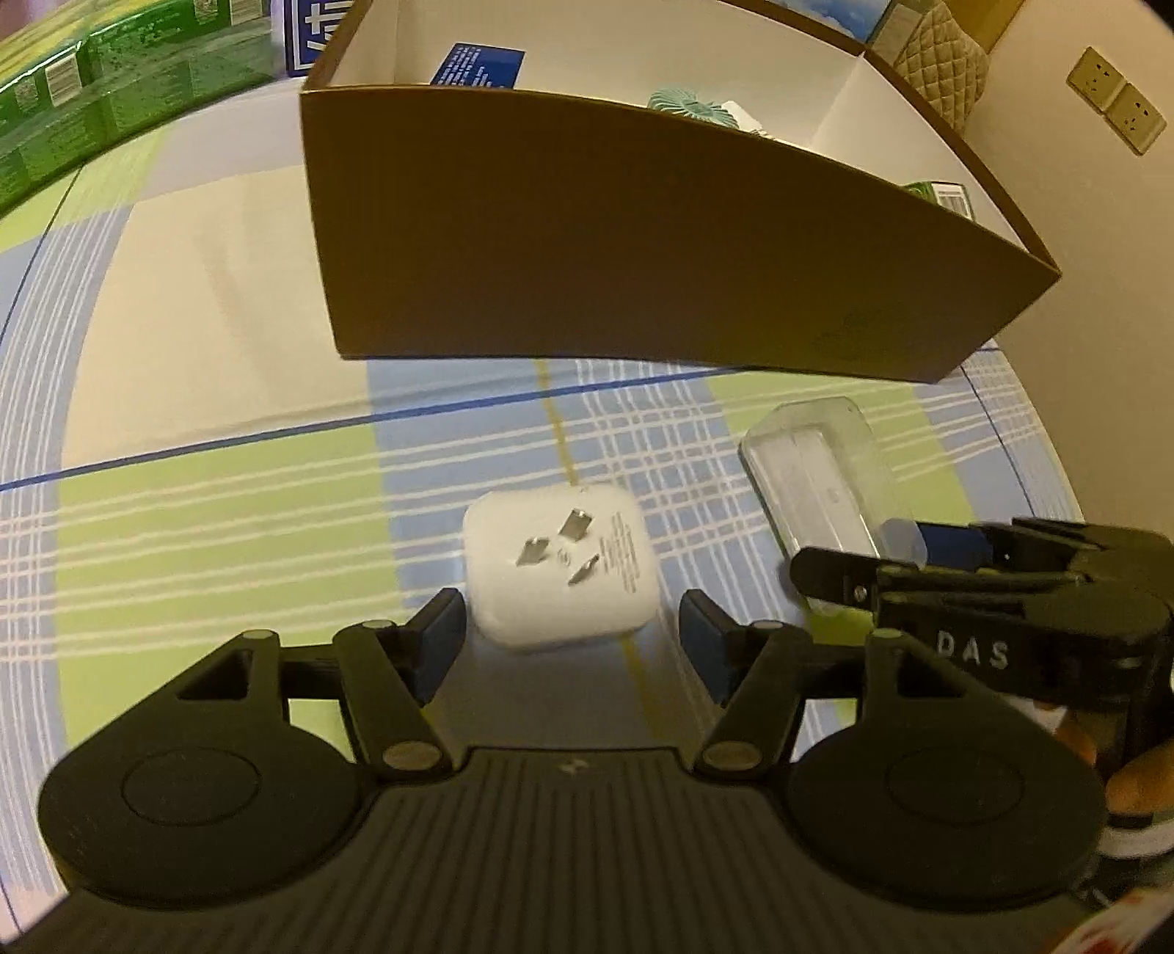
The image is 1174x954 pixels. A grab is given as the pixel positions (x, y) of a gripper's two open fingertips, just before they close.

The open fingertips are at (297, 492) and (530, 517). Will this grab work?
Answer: No

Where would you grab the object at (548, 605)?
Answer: [[429, 584], [658, 561]]

